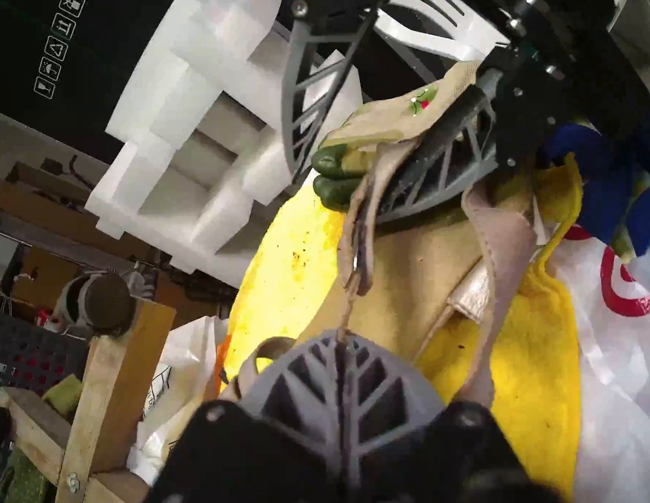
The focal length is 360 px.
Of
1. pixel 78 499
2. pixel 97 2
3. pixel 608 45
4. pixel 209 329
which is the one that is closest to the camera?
pixel 608 45

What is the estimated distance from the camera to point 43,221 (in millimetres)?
2182

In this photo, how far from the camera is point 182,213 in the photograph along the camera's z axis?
1124mm

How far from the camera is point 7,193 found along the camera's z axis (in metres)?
2.116

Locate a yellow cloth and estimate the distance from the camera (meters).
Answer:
(530, 368), 0.142 meters

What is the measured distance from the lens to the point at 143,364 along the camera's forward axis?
294 mm

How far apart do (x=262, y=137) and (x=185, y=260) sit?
0.474 meters

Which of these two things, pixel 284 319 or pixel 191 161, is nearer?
pixel 284 319

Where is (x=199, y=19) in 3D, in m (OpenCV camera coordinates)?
(-0.250, -0.454, 0.649)

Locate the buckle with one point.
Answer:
[357, 260]

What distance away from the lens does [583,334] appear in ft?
0.455

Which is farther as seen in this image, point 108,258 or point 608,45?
point 108,258

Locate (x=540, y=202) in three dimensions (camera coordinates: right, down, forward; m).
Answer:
(0.113, -0.026, 0.174)

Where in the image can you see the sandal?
(414, 293)

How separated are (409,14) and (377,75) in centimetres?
20.4

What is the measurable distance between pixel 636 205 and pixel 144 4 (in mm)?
1158

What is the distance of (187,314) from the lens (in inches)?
71.88

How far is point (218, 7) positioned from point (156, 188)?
0.596 meters

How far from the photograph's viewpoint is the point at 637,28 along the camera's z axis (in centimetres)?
77.7

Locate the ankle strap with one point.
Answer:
(346, 309)

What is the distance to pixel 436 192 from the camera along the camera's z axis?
136 mm
